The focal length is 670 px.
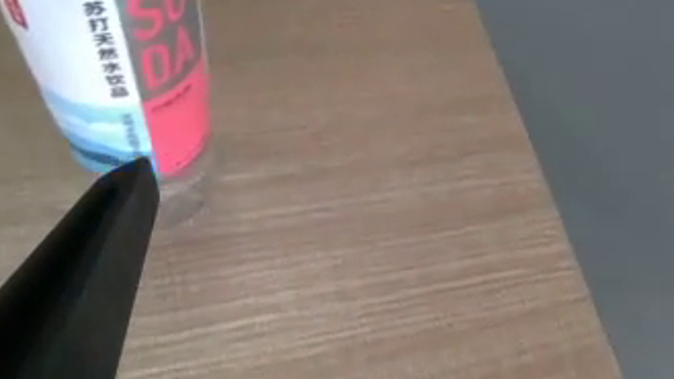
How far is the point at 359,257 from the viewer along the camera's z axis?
1.025ft

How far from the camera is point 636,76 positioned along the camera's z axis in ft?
4.348

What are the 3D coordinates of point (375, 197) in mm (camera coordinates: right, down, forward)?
(19, 4, 329)

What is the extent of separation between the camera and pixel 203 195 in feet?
1.005

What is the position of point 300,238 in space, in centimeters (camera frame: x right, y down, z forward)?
(-1.7, 2.3, 31.4)

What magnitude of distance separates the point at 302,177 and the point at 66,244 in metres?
0.235

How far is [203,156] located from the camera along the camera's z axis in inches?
11.11

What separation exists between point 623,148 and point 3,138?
1158 millimetres

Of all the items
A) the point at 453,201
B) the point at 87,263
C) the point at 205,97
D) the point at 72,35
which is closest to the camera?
the point at 87,263

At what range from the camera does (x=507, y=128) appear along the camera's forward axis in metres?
0.358

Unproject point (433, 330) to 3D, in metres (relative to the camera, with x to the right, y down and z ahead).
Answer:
(0.044, 0.064, 0.299)

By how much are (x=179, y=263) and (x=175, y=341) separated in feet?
0.118

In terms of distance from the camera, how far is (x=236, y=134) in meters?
0.337

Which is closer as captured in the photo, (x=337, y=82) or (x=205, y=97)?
(x=205, y=97)

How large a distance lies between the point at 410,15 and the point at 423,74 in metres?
0.043

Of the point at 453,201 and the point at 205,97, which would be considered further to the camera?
the point at 453,201

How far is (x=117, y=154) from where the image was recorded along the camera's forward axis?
239mm

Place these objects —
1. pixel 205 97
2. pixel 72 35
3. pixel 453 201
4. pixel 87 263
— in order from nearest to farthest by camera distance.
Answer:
pixel 87 263, pixel 72 35, pixel 205 97, pixel 453 201

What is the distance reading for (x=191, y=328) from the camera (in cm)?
28.6

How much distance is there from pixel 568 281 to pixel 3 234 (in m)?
0.261

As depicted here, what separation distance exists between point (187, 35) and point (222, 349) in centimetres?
13.7

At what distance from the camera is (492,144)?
0.352 metres

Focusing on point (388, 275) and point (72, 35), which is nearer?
point (72, 35)
